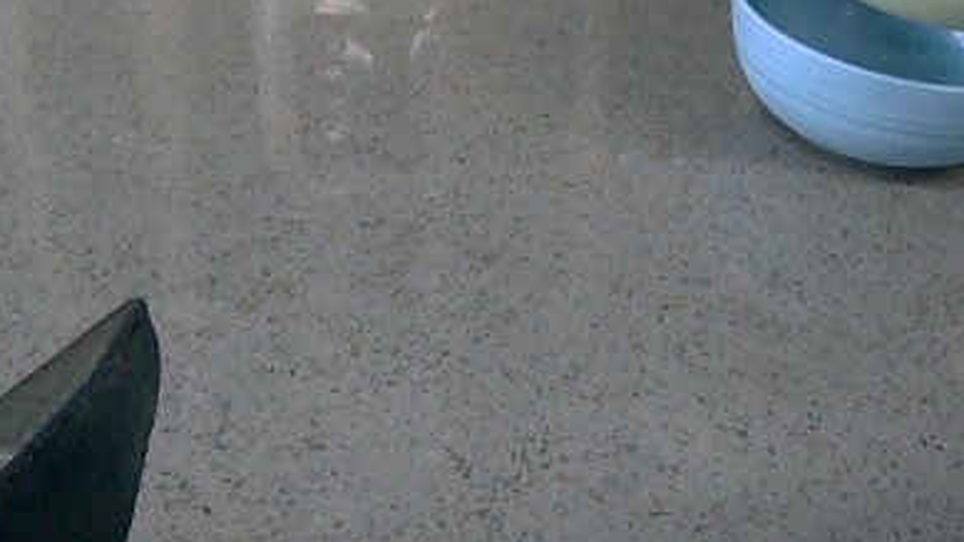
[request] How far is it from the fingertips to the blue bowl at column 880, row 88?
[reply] Around 27.5 cm
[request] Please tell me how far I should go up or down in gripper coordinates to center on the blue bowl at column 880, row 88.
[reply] Down 8.8 cm
